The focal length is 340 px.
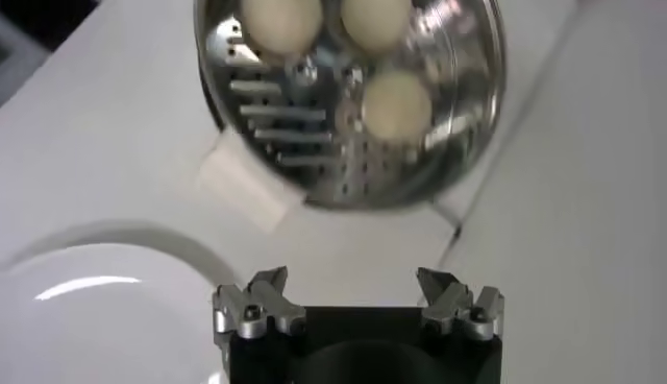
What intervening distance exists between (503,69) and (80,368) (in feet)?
1.914

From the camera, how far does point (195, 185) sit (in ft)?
1.473

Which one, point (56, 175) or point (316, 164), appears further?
point (56, 175)

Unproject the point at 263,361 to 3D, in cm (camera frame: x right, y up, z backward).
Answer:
(-2.8, -6.4, -12.9)

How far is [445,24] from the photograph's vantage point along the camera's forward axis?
14.97 inches

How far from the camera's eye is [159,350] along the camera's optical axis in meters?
0.431

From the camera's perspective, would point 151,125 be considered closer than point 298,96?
No

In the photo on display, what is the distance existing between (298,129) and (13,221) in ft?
1.135

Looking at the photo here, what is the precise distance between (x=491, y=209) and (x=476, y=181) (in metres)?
0.055

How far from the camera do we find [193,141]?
1.474ft

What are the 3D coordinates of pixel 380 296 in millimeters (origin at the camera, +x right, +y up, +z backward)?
(68, -161, -533)

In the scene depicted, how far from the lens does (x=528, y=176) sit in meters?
0.619

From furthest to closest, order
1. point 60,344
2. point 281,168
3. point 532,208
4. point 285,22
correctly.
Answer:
point 532,208 → point 60,344 → point 281,168 → point 285,22

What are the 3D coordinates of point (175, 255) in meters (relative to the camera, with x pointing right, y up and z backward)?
(-0.209, -0.080, -0.440)

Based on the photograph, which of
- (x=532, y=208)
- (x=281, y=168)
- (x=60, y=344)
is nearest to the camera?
(x=281, y=168)

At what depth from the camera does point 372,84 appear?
0.357 metres

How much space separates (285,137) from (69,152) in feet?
0.903

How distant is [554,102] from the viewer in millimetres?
617

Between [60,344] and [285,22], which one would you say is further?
[60,344]

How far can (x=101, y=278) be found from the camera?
1.341 feet

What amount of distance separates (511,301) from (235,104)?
569 millimetres

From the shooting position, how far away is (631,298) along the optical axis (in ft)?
2.322

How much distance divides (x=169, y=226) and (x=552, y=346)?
699mm
